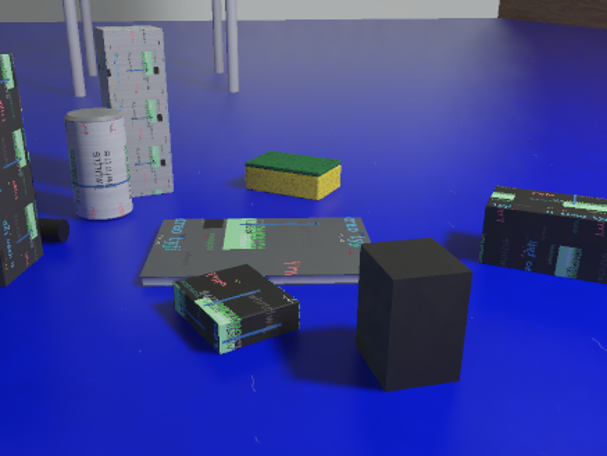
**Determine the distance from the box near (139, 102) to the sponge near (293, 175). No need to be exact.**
about 213mm

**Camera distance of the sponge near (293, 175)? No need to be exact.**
about 822mm

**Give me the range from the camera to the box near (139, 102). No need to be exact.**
about 789mm

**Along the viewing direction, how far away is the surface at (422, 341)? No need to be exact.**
about 428mm

